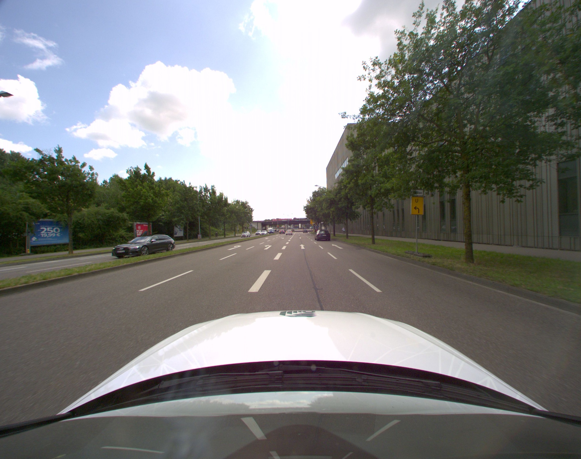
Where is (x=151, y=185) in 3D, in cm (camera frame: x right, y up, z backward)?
(-1805, 531, -2752)

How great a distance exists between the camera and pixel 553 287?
4769mm

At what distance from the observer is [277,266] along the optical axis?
8902 mm

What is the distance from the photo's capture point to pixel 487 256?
32.7 feet

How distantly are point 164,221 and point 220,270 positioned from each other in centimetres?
3490

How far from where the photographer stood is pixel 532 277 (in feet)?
19.5

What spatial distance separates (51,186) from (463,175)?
28.0 metres

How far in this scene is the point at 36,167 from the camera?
16389mm

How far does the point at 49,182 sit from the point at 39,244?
1030 cm

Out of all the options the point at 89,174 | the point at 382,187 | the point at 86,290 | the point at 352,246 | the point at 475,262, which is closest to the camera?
the point at 86,290

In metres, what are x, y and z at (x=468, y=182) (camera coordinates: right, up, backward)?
(6.47, 1.69, -8.09)

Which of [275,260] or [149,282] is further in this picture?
[275,260]

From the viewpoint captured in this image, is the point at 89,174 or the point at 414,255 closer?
the point at 414,255

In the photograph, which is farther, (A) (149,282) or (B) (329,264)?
(B) (329,264)

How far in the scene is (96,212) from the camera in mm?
28971

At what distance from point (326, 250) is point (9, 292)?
1360 centimetres

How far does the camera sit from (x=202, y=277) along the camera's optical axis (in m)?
6.98

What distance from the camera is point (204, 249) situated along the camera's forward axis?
16.6m

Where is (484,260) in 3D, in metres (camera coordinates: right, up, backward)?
(7.74, -1.32, -8.84)

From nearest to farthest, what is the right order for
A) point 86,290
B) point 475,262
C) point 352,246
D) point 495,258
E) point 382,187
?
1. point 86,290
2. point 475,262
3. point 495,258
4. point 382,187
5. point 352,246

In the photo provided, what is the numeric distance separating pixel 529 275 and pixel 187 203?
43.4 m

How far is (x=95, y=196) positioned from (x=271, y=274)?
2394cm

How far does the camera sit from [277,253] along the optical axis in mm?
14091
